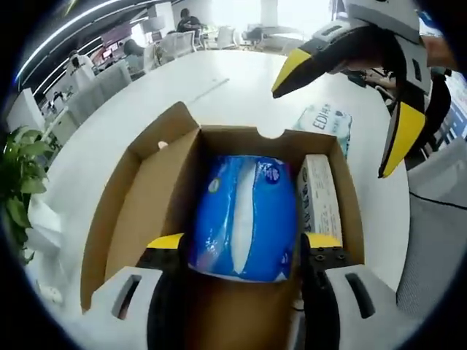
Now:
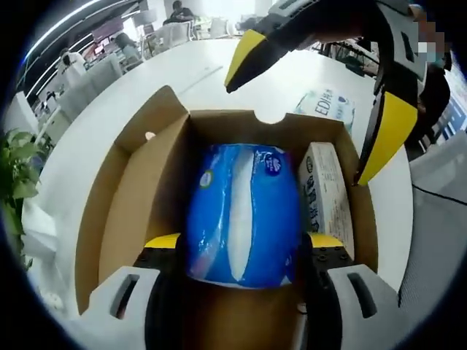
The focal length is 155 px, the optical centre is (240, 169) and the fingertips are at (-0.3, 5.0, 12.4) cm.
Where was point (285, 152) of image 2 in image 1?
[284, 163]
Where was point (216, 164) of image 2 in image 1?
[223, 172]
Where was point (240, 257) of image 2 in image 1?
[241, 254]
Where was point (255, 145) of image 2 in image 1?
[258, 157]
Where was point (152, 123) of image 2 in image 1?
[164, 133]
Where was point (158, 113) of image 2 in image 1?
[171, 125]
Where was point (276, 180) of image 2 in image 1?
[276, 187]
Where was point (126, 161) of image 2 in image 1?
[138, 166]
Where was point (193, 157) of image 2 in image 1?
[201, 166]
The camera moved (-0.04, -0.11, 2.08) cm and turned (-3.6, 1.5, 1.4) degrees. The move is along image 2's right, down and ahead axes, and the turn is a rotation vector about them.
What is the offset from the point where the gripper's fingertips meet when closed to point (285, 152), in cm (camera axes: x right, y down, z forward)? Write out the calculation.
In image 1: (284, 163)
Lens distortion: small
Corrected for the turn = (284, 163) rotated by (3.6, -1.5, -1.4) degrees = (280, 152)
Disparity in x = 280 - 285 = -5 px, too small to triangulate
Depth by eye ≈ 15.2 cm
Right of the camera ≈ 4.6 cm
Down from the camera ≈ -1.7 cm
From the fingertips = (right, down, depth) - fingertips = (4.6, -1.7, 15.2) - (-0.3, 5.0, 12.4) = (4.9, -6.7, 2.8) cm
Between the fingers? no
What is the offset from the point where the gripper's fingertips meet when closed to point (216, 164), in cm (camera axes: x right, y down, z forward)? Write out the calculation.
In image 1: (223, 172)
Lens distortion: small
Corrected for the turn = (223, 172) rotated by (3.6, -1.5, -1.4) degrees = (219, 163)
Disparity in x = 219 - 216 = 3 px, too small to triangulate
Depth by eye ≈ 13.7 cm
Right of the camera = (x - centre x) × depth / focal length = (216 - 240) × 13.7 / 155 = -2.1 cm
Down from the camera = (y - centre y) × depth / focal length = (164 - 169) × 13.7 / 155 = -0.4 cm
From the fingertips = (right, down, depth) - fingertips = (-2.1, -0.4, 13.7) - (-0.3, 5.0, 12.4) = (-1.8, -5.4, 1.3) cm
Between the fingers? no
